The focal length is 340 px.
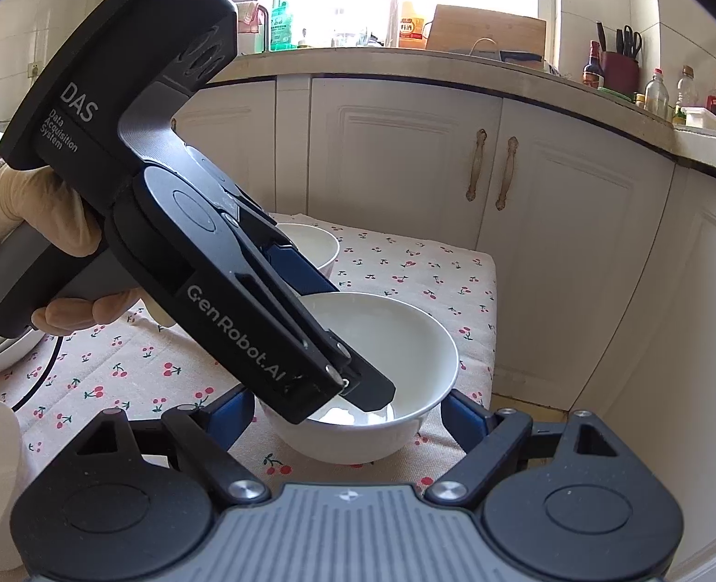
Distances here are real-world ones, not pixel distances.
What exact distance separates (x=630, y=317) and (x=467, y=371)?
0.612 metres

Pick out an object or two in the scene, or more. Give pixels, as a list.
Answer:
- white bowl (383, 363)

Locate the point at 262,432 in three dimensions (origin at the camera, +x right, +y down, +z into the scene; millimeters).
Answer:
(-57, 84, 188)

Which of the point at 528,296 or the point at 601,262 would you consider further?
the point at 528,296

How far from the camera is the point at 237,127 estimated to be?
0.729 m

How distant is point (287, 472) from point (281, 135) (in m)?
0.714

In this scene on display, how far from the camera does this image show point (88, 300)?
0.362 ft

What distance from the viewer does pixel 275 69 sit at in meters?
0.587

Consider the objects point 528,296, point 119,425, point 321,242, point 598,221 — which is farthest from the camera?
point 528,296

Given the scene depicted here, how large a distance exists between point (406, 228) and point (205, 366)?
0.560 m

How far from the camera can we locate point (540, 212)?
587 millimetres

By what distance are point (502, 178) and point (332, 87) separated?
38.3 cm

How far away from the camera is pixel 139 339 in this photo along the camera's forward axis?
9.86 inches

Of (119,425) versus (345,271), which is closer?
(119,425)

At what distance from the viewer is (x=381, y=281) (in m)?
0.355

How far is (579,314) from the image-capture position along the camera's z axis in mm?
644

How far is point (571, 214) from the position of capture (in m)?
0.562

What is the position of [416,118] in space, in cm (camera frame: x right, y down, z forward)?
(11.2, -33.2, 59.6)
